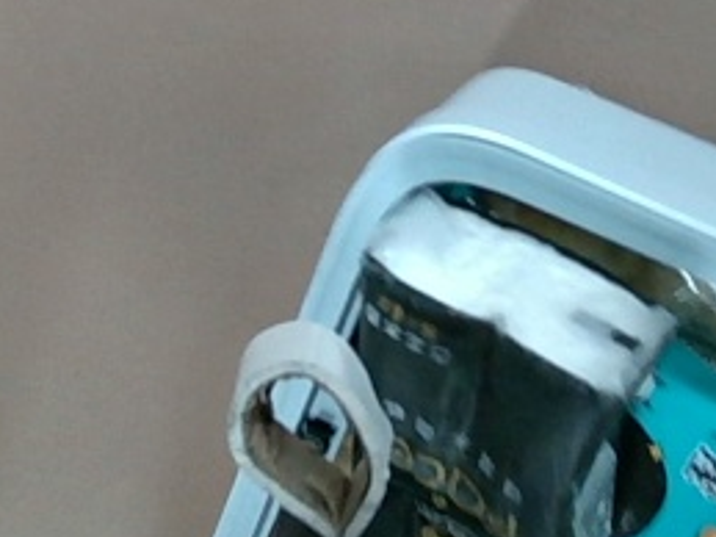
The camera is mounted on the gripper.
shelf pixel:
not visible
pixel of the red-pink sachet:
not in the image
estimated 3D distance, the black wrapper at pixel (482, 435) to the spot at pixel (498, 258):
0.030 m
